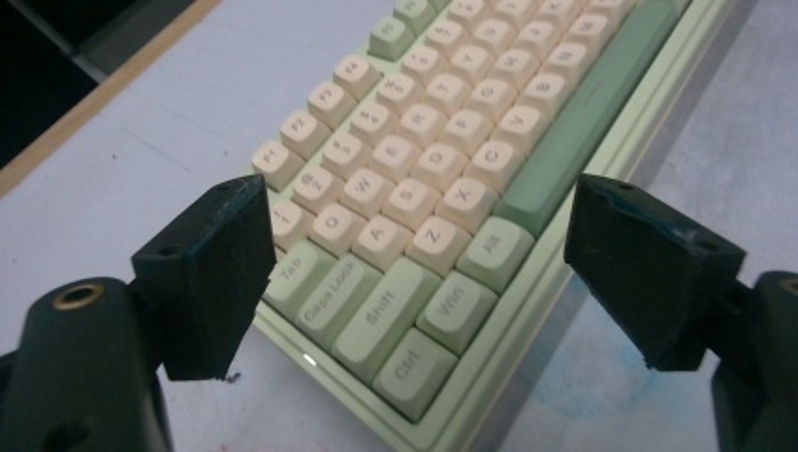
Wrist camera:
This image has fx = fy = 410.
### Before I do anything, I need to know how wide the Ctrl key near (420,364) is. Reply in plain English.
Around 0.7 inches across.

### Say which is nearer to the lens: the keyboard near (499,96) or the Ctrl key near (420,364). Reply in plain English.
Should be the Ctrl key.

### Looking at this photo, what's the depth of the green space bar near (544,179)? Reply in plain English.
It's about 5.5 inches away.

### Tell me the distance between the Ctrl key near (420,364) and the keyboard near (499,96). Reply in plain English.
Approximately 4.2 inches.

